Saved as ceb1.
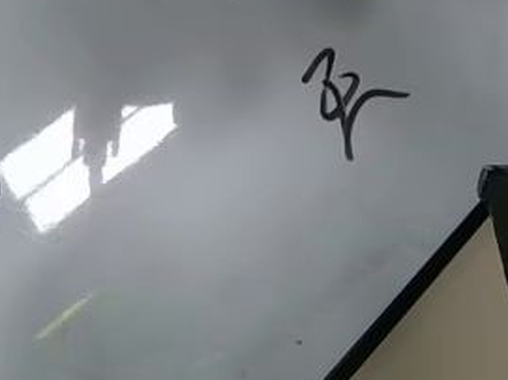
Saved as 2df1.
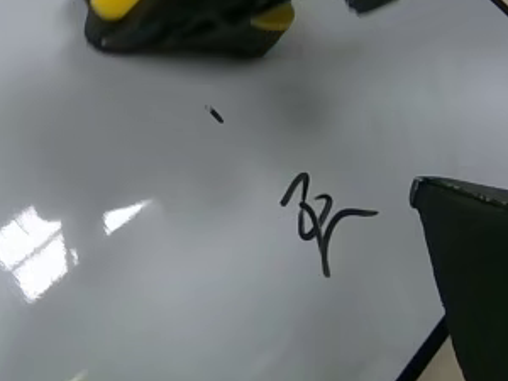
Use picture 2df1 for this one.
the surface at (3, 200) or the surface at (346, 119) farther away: the surface at (346, 119)
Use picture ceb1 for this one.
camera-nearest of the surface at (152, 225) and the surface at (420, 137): the surface at (152, 225)
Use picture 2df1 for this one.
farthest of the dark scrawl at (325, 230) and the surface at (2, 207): the dark scrawl at (325, 230)
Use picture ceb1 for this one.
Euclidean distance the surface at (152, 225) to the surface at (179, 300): 1.9 cm
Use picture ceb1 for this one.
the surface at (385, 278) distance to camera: 19.6 cm
